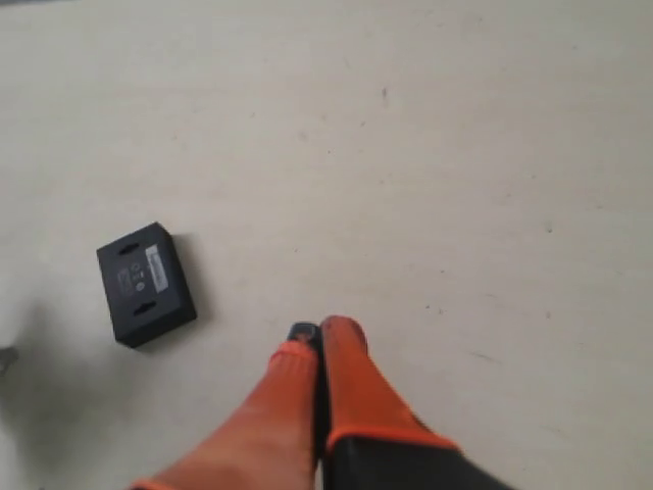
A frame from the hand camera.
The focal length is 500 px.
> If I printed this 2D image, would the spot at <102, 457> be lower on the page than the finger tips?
yes
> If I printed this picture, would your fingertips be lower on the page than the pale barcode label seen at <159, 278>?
yes
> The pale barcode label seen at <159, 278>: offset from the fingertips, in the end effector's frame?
12.1 cm left, 9.6 cm down, 23.9 cm forward
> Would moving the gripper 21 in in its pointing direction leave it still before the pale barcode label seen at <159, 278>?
no
